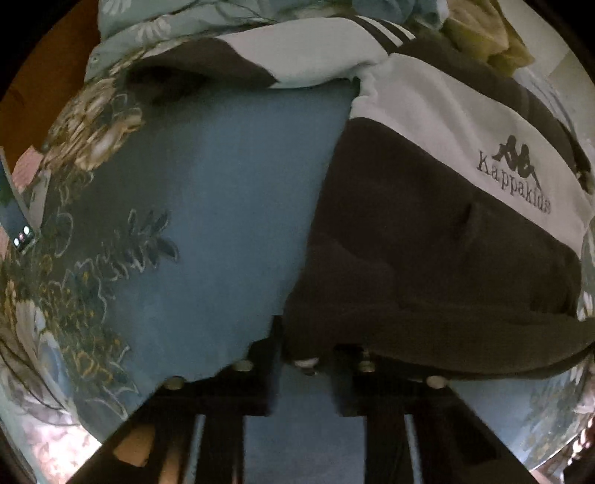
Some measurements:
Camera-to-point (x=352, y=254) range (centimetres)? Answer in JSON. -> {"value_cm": 14.9}
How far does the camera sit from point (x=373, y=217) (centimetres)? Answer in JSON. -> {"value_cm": 15.0}
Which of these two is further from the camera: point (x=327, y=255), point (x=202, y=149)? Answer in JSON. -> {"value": "point (x=202, y=149)"}
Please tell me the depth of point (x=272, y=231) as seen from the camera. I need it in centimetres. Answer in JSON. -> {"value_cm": 16.6}
